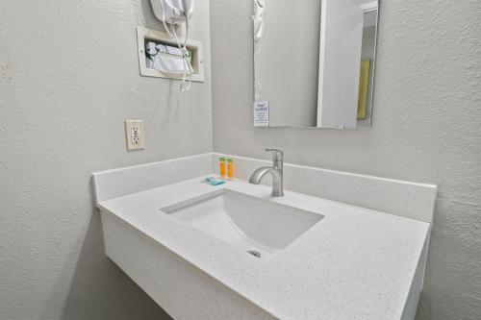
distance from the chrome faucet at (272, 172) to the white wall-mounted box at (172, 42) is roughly 62.9 centimeters
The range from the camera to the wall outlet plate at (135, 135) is 104.3 centimeters.
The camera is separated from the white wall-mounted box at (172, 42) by 110.7 centimeters.
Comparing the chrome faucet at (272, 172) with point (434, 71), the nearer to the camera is point (434, 71).
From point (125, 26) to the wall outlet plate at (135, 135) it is 36.7 centimeters.
